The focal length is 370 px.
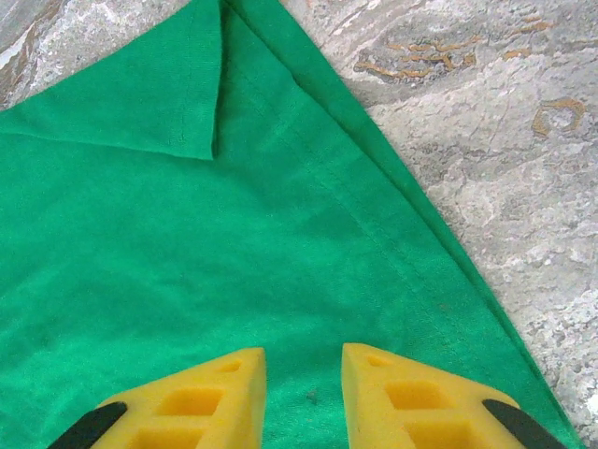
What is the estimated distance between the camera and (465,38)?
122 mm

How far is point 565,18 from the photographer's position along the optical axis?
0.112m

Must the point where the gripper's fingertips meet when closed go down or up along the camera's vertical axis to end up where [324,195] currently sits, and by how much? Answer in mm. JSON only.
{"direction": "up", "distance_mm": 47}

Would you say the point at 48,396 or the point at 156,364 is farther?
the point at 48,396

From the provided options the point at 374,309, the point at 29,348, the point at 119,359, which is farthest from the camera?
the point at 29,348

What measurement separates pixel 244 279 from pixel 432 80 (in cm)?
10.9

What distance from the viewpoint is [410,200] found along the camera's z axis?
0.134m

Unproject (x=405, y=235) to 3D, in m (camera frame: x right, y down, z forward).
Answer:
(0.039, 0.004, 0.136)

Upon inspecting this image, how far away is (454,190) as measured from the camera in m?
0.130

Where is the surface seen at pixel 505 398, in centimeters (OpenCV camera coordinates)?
(3.6, 3.1, 6.4)

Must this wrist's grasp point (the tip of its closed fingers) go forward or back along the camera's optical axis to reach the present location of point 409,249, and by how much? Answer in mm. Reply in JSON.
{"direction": "forward", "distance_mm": 43}

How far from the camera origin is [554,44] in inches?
4.49

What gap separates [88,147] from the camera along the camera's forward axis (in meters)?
0.181

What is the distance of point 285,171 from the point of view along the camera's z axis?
5.83 inches

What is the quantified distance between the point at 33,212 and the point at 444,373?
222 millimetres

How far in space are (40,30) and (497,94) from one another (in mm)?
214

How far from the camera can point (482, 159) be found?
0.125 metres

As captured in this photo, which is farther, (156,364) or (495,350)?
(156,364)

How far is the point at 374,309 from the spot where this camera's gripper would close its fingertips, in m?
0.058

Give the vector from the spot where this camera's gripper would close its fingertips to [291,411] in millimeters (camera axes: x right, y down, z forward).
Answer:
(-5, 48, 70)

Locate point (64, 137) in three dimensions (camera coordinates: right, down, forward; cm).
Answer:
(-12.0, -4.5, 18.5)

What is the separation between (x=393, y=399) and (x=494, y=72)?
109mm

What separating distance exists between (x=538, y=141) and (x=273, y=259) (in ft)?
0.348

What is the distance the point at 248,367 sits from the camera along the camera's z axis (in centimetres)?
7.8

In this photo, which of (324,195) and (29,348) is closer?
(324,195)

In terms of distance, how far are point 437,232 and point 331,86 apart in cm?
6.7

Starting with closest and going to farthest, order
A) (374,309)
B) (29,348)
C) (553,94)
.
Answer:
(553,94)
(374,309)
(29,348)
